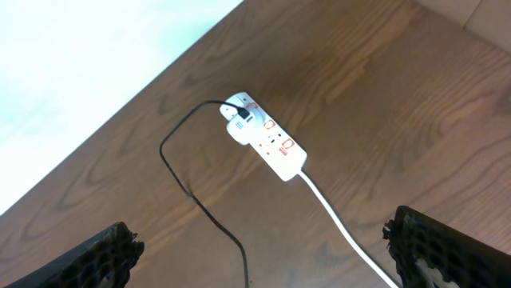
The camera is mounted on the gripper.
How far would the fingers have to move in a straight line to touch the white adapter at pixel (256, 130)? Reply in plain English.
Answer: Roughly 399 millimeters.
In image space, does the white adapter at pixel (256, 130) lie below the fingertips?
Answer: No.
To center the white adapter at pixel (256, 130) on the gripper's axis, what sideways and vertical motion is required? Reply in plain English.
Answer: It's 4 millimeters right and 112 millimeters down.
